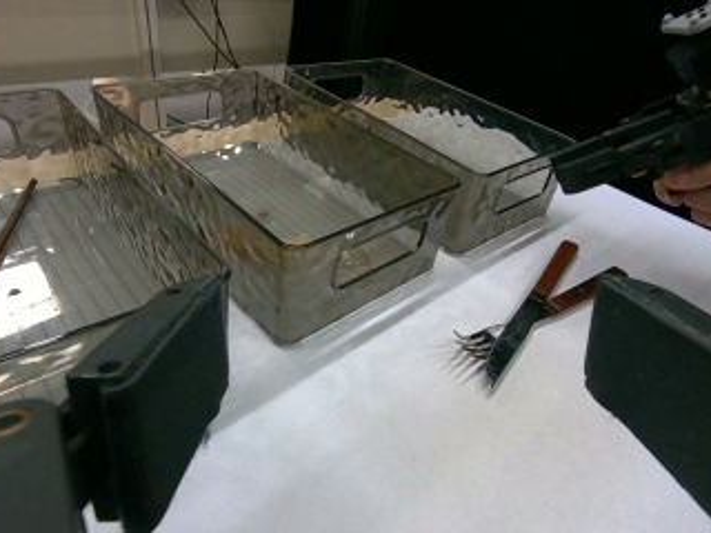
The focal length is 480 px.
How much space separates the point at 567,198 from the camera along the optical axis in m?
0.516

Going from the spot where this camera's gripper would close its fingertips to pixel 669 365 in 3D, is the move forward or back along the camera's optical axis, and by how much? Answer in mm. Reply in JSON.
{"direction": "back", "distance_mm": 37}

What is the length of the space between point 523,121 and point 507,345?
265mm

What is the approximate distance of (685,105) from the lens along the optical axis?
1.071 feet

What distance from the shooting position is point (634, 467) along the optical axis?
25.8 centimetres

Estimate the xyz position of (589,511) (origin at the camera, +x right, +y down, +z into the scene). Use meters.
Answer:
(0.117, 0.122, 0.234)

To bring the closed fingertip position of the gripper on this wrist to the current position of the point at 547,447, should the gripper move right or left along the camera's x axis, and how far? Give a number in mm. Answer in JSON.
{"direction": "right", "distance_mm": 93}

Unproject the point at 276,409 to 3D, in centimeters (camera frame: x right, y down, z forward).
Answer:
(-4.2, 7.7, 26.0)

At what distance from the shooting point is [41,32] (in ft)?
4.040

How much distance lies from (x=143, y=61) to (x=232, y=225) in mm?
1459

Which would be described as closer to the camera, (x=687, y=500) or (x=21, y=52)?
(x=687, y=500)

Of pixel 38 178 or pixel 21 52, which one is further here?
pixel 21 52

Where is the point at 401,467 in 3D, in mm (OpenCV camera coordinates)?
(23, 102, 242)

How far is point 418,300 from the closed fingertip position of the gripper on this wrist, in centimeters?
23.8

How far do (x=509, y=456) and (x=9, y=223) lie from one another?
1.185 ft

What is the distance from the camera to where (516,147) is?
1.597 feet

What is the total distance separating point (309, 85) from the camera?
1.541ft

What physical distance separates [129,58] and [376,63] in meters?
1.183

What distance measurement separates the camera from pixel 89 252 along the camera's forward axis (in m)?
0.336

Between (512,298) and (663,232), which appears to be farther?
(663,232)

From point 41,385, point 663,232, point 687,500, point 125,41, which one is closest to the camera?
point 41,385

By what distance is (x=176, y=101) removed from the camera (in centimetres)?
43.6

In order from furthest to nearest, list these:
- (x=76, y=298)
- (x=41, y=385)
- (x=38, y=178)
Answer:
(x=38, y=178) > (x=76, y=298) > (x=41, y=385)

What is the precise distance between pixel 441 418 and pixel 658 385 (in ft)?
0.661

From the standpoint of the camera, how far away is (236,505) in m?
0.217

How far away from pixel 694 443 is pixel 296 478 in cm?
19.2

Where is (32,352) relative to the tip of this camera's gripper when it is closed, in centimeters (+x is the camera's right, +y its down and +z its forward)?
(-13.0, 2.3, 6.4)
